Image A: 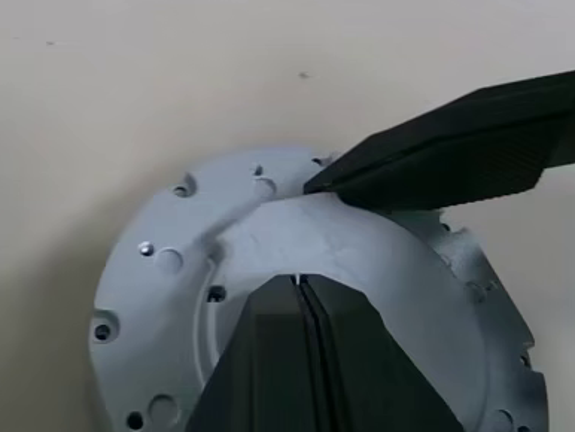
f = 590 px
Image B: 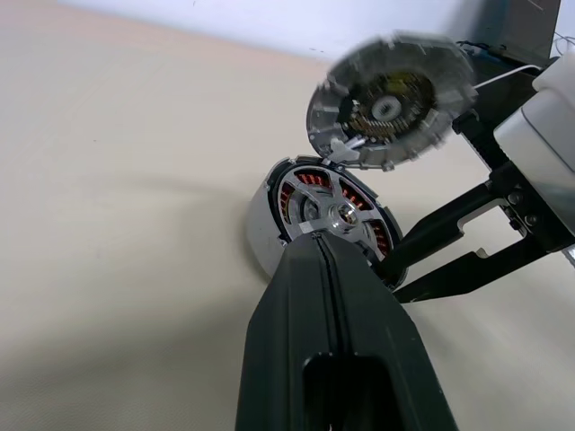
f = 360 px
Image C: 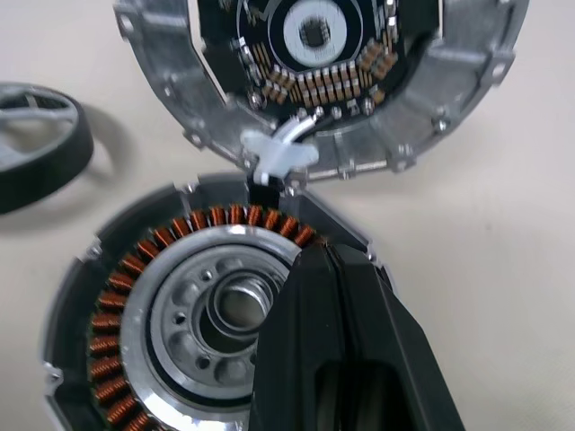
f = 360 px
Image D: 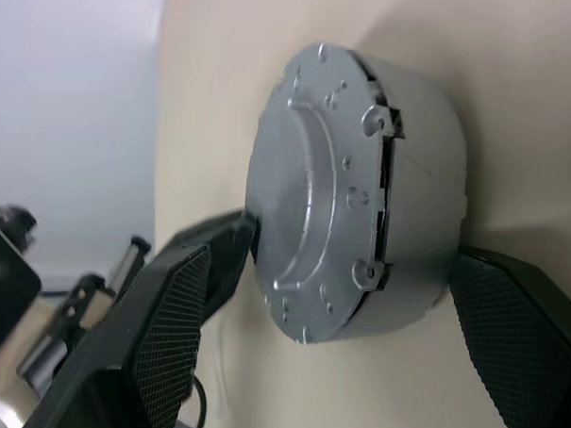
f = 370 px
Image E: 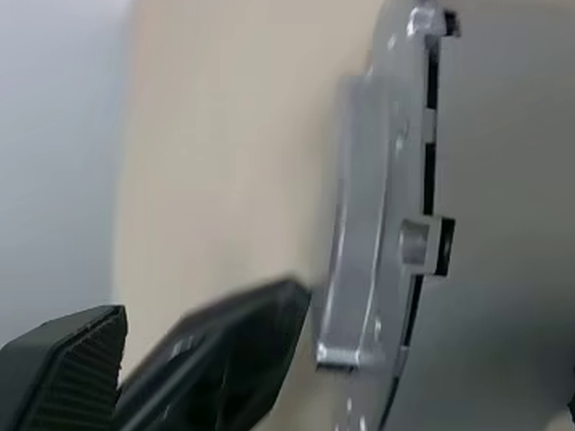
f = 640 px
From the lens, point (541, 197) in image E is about 8 cm away.
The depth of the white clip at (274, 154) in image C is 11 cm.
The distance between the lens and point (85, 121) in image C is 14 cm.
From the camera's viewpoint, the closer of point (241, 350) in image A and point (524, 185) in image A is point (241, 350) in image A.
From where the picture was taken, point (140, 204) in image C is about 11 cm away.
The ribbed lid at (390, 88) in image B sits 15 cm from the camera.
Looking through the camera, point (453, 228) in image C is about 13 cm away.
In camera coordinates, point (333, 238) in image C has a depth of 11 cm.
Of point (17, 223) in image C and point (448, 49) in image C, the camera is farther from point (17, 223) in image C.
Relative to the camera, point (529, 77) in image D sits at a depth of 9 cm.
